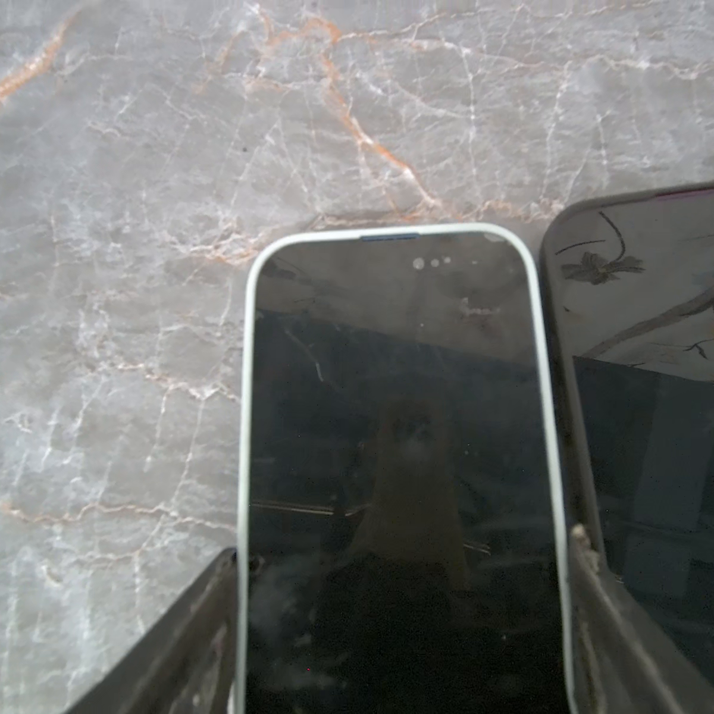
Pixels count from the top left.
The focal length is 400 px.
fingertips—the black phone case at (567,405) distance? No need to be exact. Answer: Around 0.05 meters to the black phone case at (567,405).
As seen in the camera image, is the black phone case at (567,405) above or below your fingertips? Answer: In the camera image, the black phone case at (567,405) is above the fingertips.
